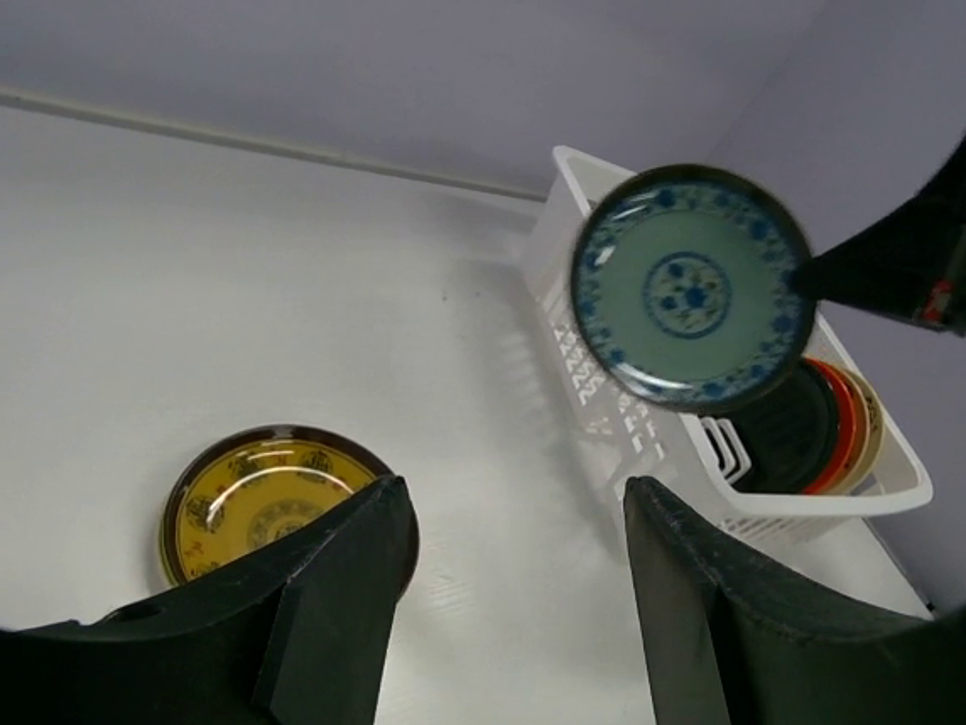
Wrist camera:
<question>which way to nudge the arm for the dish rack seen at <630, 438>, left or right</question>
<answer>Right.</answer>
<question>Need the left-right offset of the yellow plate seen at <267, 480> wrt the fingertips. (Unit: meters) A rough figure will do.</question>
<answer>Close to 0.17 m to the left.</answer>
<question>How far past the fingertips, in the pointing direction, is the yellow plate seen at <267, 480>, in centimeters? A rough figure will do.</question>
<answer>15 cm or so.</answer>
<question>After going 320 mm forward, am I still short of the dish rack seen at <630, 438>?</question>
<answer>Nope.</answer>
